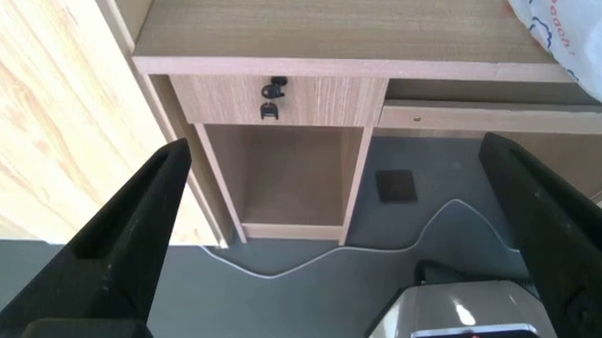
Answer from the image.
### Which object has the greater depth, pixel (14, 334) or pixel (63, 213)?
Pixel (63, 213).

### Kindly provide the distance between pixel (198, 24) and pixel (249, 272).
710 mm.

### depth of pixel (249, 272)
1006 mm.

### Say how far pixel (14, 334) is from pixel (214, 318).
958 mm.

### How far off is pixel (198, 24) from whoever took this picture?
467 mm.

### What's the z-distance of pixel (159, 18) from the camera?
471 mm.

